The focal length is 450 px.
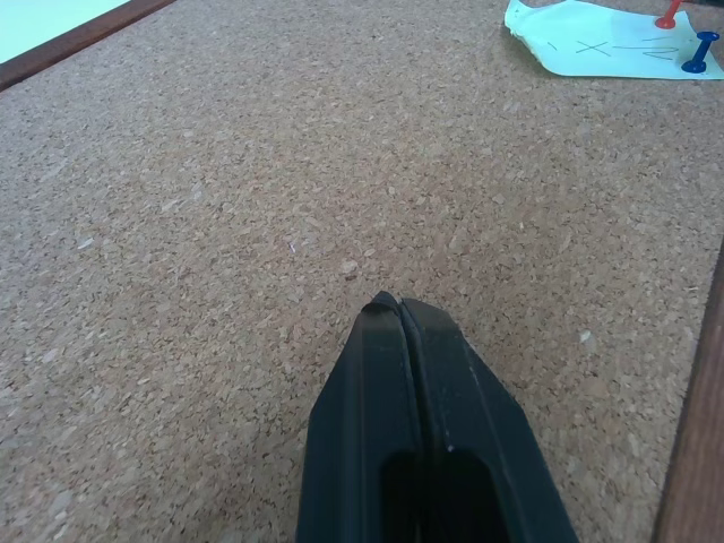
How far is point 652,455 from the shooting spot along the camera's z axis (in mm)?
86

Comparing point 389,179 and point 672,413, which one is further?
point 389,179

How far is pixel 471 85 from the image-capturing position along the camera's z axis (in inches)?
6.59

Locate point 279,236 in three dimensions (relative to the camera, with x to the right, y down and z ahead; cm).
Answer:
(-2.3, -1.1, 12.7)

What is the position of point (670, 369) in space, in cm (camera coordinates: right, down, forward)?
(6.7, 2.1, 9.6)

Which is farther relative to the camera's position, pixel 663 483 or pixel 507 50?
pixel 507 50

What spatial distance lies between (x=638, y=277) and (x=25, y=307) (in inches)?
6.29

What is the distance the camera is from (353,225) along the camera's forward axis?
127 mm

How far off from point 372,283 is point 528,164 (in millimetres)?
66

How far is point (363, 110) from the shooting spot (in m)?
0.162

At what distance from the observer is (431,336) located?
8.0 cm

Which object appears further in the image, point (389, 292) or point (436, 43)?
point (436, 43)

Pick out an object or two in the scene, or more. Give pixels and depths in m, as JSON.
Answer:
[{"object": "blue pushpin", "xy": [701, 51], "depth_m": 0.158}]

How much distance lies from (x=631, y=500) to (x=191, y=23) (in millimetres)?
253

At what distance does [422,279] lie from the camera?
0.115 meters

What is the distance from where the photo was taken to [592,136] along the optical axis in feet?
0.476

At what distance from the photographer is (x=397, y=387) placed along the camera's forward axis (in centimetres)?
6.9
